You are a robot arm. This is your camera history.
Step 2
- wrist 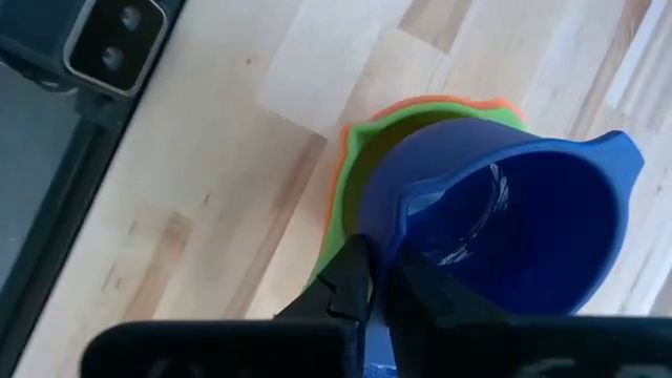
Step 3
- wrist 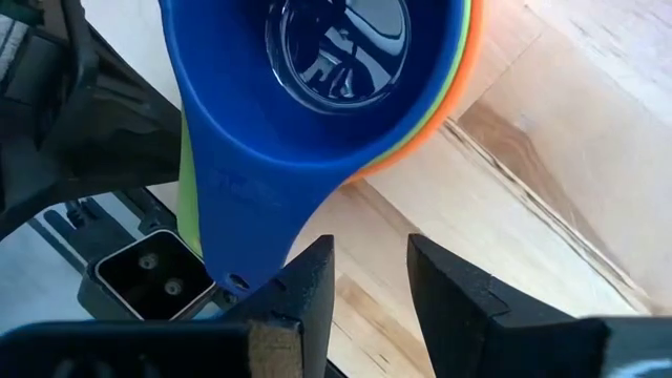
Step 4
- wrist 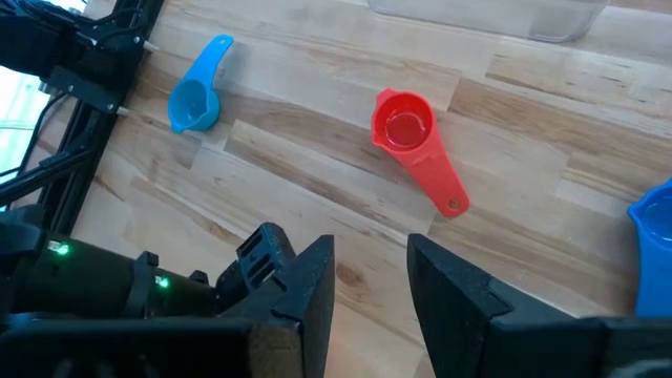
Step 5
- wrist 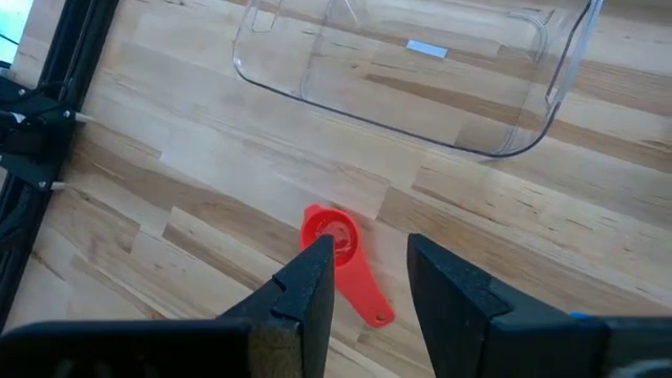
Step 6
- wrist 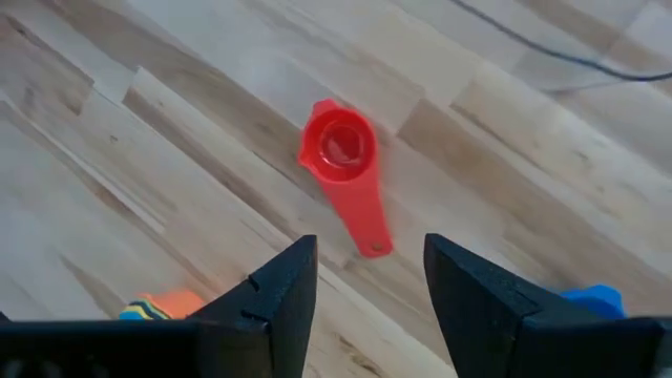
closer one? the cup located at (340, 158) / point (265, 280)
point (265, 280)
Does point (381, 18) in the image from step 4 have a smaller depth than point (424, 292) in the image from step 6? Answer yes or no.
no
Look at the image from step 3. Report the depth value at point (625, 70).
11.1 centimetres
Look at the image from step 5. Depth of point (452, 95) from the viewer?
33.6 centimetres
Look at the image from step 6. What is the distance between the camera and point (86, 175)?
36.6 centimetres
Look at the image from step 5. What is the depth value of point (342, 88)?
37.3 centimetres
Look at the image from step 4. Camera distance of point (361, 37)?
39.2 centimetres
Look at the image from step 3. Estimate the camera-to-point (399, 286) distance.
15.8 centimetres
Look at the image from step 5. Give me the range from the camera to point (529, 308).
6.1 centimetres
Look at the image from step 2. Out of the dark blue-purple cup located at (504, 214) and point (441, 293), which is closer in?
point (441, 293)
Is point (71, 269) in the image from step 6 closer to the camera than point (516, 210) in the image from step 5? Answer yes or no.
no
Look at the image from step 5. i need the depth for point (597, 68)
29.8 centimetres
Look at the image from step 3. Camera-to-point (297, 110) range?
11.4 centimetres
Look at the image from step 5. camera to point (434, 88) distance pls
34.2 centimetres
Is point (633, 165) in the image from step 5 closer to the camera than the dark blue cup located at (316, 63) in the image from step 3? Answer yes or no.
no
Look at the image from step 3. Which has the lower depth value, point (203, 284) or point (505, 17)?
point (505, 17)
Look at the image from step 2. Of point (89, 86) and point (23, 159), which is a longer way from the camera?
point (23, 159)
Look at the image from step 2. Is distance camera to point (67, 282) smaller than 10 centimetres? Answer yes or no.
no
